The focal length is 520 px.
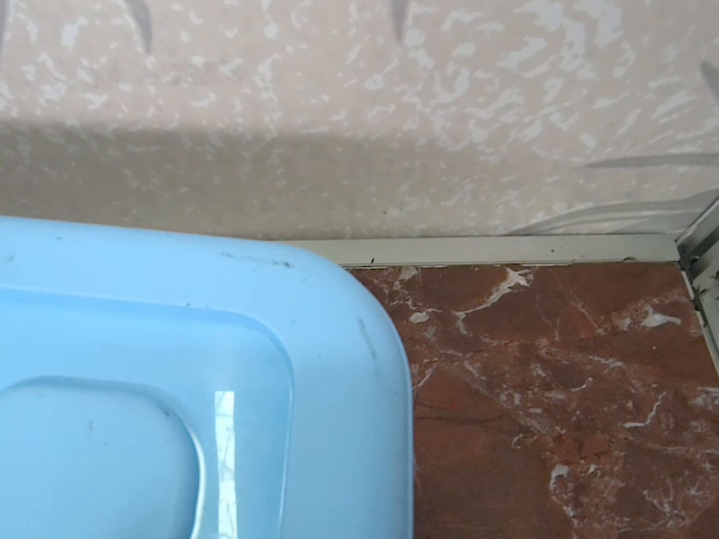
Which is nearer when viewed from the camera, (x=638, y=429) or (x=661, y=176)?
(x=638, y=429)

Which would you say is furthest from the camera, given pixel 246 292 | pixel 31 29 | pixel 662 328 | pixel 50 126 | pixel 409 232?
pixel 409 232

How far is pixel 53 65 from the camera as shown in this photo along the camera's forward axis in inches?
10.66

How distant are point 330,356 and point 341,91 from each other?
8.12 inches

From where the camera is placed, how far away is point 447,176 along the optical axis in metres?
0.358

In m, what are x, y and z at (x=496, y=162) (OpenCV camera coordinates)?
(0.084, -0.061, 0.351)

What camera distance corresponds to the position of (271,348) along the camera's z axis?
0.130 metres

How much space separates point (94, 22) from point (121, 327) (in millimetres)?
191

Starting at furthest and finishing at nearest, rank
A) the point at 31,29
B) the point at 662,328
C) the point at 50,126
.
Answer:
the point at 662,328 > the point at 50,126 > the point at 31,29

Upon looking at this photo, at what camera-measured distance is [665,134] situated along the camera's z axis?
0.341 m

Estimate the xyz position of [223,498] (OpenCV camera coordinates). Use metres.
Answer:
(-0.031, 0.048, 0.111)

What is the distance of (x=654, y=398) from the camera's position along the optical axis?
1.064 ft

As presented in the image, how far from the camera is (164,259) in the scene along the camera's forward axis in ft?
0.445

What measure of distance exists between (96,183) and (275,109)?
0.132m

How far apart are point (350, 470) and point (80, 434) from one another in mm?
63

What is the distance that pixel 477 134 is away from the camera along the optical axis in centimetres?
33.2

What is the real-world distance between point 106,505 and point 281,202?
0.897ft

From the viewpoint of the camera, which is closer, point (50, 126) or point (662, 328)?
point (50, 126)

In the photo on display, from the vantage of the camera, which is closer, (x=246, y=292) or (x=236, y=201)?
(x=246, y=292)

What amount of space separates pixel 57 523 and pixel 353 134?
26.0cm

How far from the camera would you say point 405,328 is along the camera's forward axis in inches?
13.24

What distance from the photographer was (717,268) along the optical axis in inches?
15.50

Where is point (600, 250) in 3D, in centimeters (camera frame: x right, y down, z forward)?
(17.0, -1.0, 40.2)
